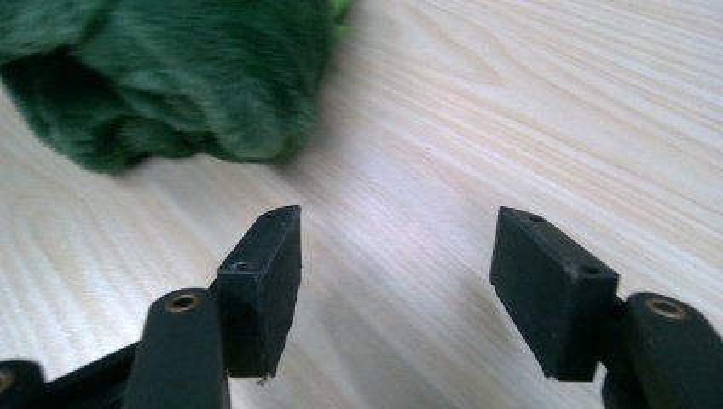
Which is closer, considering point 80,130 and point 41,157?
point 80,130

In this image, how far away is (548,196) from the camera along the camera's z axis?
0.131 meters

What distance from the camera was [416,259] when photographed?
0.122 metres

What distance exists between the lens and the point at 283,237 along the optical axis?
3.10 inches

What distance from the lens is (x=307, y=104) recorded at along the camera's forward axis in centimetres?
13.3

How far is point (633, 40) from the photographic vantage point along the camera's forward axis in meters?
0.169

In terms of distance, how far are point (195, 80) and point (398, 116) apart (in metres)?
0.078

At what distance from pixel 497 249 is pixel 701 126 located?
4.58 inches

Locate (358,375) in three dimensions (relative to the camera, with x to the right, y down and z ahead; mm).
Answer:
(-1, 49, 105)

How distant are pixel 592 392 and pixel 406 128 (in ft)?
0.345

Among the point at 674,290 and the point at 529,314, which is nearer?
the point at 529,314

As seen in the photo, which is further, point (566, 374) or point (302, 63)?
point (302, 63)

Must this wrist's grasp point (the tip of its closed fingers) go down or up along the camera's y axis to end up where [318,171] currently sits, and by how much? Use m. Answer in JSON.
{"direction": "up", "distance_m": 0.019}

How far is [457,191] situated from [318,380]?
0.078 metres

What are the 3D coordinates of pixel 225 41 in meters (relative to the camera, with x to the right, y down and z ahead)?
(-0.041, -0.049, 0.112)

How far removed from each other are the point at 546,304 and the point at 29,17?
15.8 cm

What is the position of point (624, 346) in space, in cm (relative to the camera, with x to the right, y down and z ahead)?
(4.4, 2.4, 6.1)

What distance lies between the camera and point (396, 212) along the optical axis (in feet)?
0.432

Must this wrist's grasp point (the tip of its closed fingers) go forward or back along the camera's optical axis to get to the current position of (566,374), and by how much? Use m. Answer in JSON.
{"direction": "back", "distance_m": 0.042}

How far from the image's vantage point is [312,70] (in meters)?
0.142

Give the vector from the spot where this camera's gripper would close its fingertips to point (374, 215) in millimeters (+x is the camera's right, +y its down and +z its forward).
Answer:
(-4, -3, 19)

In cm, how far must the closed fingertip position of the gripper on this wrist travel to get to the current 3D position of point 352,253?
2.0

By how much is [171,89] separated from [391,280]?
9.2 centimetres

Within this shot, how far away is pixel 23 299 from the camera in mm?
123

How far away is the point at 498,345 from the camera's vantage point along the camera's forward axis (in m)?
0.107

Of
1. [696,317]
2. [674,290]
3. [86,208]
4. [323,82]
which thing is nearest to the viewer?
[696,317]

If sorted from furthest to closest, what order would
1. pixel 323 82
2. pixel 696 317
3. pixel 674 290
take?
pixel 323 82 > pixel 674 290 > pixel 696 317
